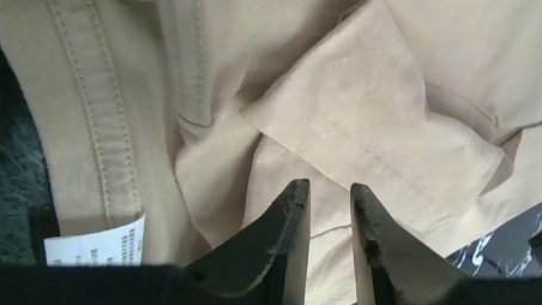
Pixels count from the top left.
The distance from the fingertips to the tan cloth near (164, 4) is 7.3 cm.
